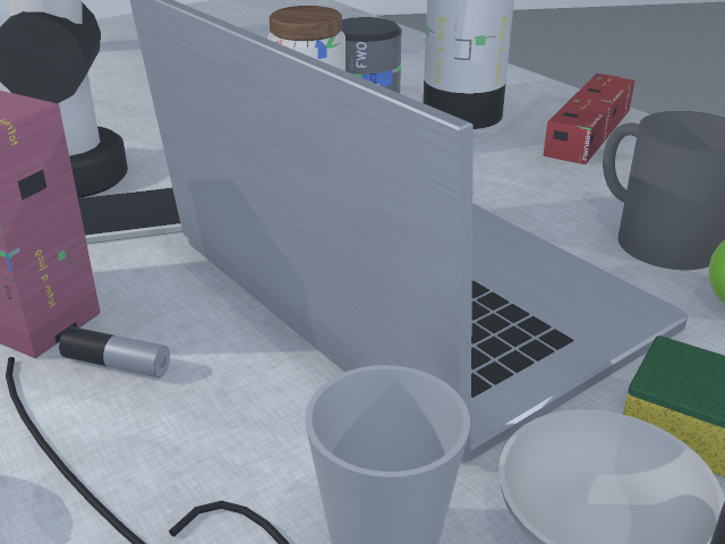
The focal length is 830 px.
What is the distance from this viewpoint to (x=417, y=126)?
0.366 m

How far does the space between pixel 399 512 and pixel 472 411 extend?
140 millimetres

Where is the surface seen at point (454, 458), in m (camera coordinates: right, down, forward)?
(0.039, 0.079, 0.354)

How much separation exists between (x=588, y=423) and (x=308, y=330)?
189 mm

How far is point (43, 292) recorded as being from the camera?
0.537 metres

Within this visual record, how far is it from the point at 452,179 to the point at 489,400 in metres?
0.181

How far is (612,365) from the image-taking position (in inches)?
20.80

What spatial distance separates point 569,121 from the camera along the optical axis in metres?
0.805

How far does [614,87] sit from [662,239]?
30.5 cm

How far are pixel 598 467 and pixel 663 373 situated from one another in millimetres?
67

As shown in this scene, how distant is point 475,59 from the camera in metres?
0.845

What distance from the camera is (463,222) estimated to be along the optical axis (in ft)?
1.223

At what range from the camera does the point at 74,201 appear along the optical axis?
1.773ft

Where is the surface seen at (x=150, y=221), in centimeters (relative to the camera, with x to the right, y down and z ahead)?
(-17.8, -4.2, 69.2)

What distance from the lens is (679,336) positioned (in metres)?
0.572

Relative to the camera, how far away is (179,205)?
2.141 ft

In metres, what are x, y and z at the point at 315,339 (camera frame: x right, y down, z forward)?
(-0.031, 0.045, 0.548)
